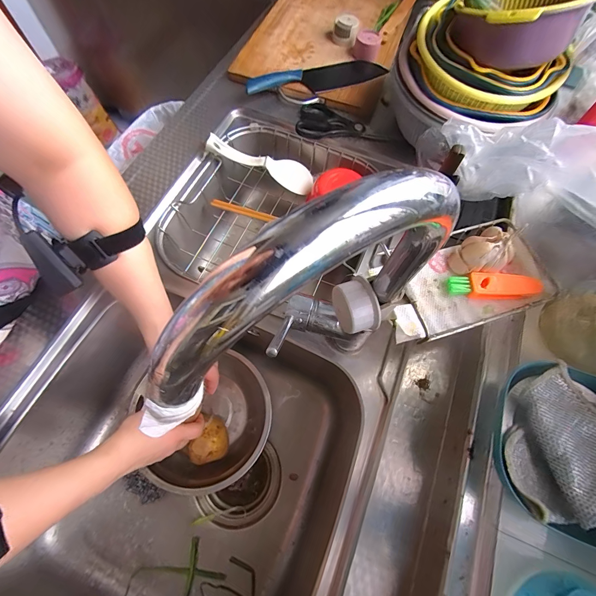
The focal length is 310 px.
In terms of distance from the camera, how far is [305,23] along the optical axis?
2.232 ft

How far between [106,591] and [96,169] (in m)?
0.558

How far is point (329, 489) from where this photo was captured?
19.57 inches

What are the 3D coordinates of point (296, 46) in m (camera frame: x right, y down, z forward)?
(-0.004, -0.528, 0.641)

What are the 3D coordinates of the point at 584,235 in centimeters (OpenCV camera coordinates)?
(30.9, -6.7, 33.0)

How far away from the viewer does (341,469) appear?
50.3cm

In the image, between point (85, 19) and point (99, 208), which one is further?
point (85, 19)

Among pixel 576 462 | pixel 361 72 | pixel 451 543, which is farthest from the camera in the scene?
pixel 361 72

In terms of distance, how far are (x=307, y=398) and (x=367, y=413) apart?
0.578 feet

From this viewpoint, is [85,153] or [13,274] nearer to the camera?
[85,153]

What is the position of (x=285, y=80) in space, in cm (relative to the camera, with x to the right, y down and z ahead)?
(-2.4, -41.3, 58.1)

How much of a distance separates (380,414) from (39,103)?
0.459 m

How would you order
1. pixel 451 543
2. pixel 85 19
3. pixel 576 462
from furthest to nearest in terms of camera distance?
pixel 85 19 > pixel 451 543 > pixel 576 462

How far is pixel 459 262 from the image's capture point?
13.28 inches

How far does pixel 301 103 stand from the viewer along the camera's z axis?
581mm

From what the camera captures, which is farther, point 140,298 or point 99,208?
point 140,298

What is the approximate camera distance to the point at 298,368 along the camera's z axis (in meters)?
0.544

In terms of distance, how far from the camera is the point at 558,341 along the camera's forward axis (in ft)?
1.044

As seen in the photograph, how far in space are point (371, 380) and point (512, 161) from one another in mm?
317

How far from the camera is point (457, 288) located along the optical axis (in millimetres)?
327

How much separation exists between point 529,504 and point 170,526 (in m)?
0.486

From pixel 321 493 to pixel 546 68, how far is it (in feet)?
2.296

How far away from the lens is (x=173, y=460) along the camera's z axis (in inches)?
18.93
